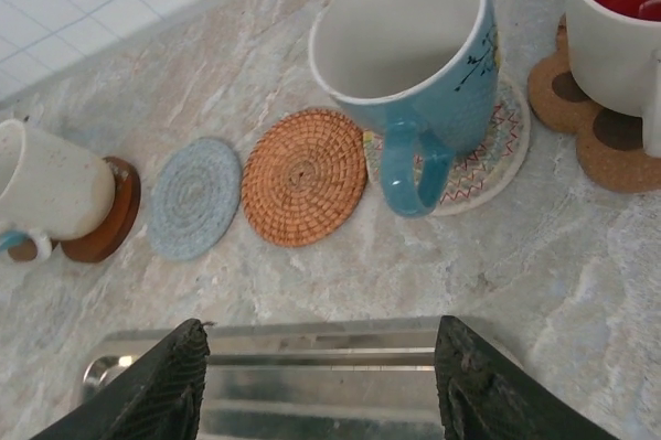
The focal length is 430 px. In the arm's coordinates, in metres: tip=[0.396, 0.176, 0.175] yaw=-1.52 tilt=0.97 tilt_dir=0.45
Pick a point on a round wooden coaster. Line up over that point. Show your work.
Round wooden coaster: pixel (304, 180)
Going straight down, the gripper lands at: (477, 357)
Error right in the image ≈ -0.104 m
Error up in the image ≈ 0.123 m
Image right, in the arm's axes = (cos(yaw), sin(yaw)) = (cos(-1.52), sin(-1.52)) = (0.051, -0.999)
Image up, in the arm's axes = (-sin(yaw), cos(yaw)) = (0.999, 0.051)
Move = error right · image right + error up · image up = -0.104 · (0.051, -0.999) + 0.123 · (0.999, 0.051) = (0.118, 0.110) m
Goal = tip + move = (0.396, 0.176) + (0.118, 0.110) = (0.514, 0.286) m
Length of the move = √(0.118² + 0.110²) = 0.161 m
Lined up before the move (within 0.02 m)? 0.161 ≥ 0.02, so no
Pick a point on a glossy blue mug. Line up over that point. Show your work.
Glossy blue mug: pixel (402, 45)
Going straight down, the gripper lands at: (477, 357)
Error right in the image ≈ -0.004 m
Error up in the image ≈ 0.159 m
Image right, in the arm's axes = (cos(yaw), sin(yaw)) = (cos(-1.52), sin(-1.52)) = (0.051, -0.999)
Image up, in the arm's axes = (-sin(yaw), cos(yaw)) = (0.999, 0.051)
Move = error right · image right + error up · image up = -0.004 · (0.051, -0.999) + 0.159 · (0.999, 0.051) = (0.159, 0.012) m
Goal = tip + move = (0.396, 0.176) + (0.159, 0.012) = (0.555, 0.188) m
Length of the move = √(0.159² + 0.012²) = 0.159 m
Lined up before the move (within 0.02 m)? 0.159 ≥ 0.02, so no
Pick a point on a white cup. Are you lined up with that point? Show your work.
White cup: pixel (34, 183)
Going straight down, the gripper lands at: (477, 357)
Error right in the image ≈ -0.302 m
Error up in the image ≈ 0.130 m
Image right, in the arm's axes = (cos(yaw), sin(yaw)) = (cos(-1.52), sin(-1.52)) = (0.051, -0.999)
Image up, in the arm's axes = (-sin(yaw), cos(yaw)) = (0.999, 0.051)
Move = error right · image right + error up · image up = -0.302 · (0.051, -0.999) + 0.130 · (0.999, 0.051) = (0.114, 0.308) m
Goal = tip + move = (0.396, 0.176) + (0.114, 0.308) = (0.510, 0.484) m
Length of the move = √(0.114² + 0.308²) = 0.328 m
Lined up (within 0.02 m)? 0.328 ≥ 0.02, so no
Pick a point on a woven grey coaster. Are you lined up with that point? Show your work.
Woven grey coaster: pixel (195, 191)
Going straight down, the gripper lands at: (477, 357)
Error right in the image ≈ -0.210 m
Error up in the image ≈ 0.136 m
Image right, in the arm's axes = (cos(yaw), sin(yaw)) = (cos(-1.52), sin(-1.52)) = (0.051, -0.999)
Image up, in the arm's axes = (-sin(yaw), cos(yaw)) = (0.999, 0.051)
Move = error right · image right + error up · image up = -0.210 · (0.051, -0.999) + 0.136 · (0.999, 0.051) = (0.125, 0.217) m
Goal = tip + move = (0.396, 0.176) + (0.125, 0.217) = (0.521, 0.393) m
Length of the move = √(0.125² + 0.217²) = 0.250 m
Lined up (within 0.02 m)? 0.250 ≥ 0.02, so no
